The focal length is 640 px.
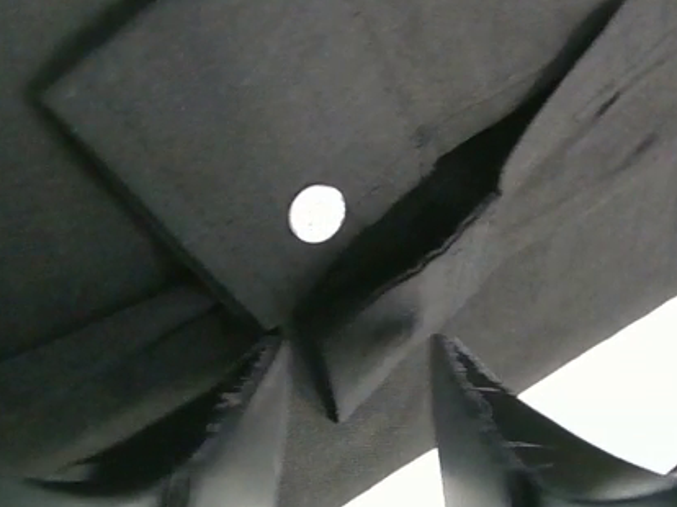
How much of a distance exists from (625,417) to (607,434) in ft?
0.048

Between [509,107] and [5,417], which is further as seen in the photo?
[509,107]

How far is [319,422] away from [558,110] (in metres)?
0.098

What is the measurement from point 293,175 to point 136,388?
0.049m

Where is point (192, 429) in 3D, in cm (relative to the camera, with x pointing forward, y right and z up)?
(8.9, -2.0, -2.4)

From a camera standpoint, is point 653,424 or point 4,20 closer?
point 4,20

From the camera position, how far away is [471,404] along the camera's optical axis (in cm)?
9.7

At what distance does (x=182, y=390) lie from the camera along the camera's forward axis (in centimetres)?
12.6

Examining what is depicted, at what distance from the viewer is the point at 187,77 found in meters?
0.102

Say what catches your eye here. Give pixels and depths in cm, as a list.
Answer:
- pale button [316,213]: 12.8 cm

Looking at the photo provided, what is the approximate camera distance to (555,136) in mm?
166

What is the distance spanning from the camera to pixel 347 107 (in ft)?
0.402

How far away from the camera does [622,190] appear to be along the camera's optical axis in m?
0.199

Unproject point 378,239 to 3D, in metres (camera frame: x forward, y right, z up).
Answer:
(0.142, 0.009, 0.003)

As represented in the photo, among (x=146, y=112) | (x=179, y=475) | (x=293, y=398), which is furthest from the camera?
(x=293, y=398)

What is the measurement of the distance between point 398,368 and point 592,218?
0.084 metres

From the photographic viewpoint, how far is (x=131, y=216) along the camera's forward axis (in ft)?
0.354

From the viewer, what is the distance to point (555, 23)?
0.488 ft
